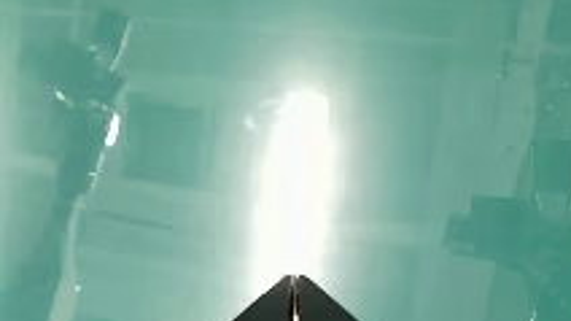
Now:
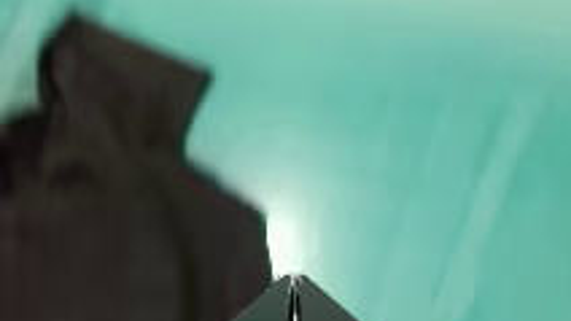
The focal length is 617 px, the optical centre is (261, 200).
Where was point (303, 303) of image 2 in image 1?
on the gripper
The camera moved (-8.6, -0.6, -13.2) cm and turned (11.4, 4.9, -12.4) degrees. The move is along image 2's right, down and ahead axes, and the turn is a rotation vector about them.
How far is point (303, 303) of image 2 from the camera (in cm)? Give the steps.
In image 1: it moves with the camera, so can't triangulate
Depth by eye: about 14.6 cm
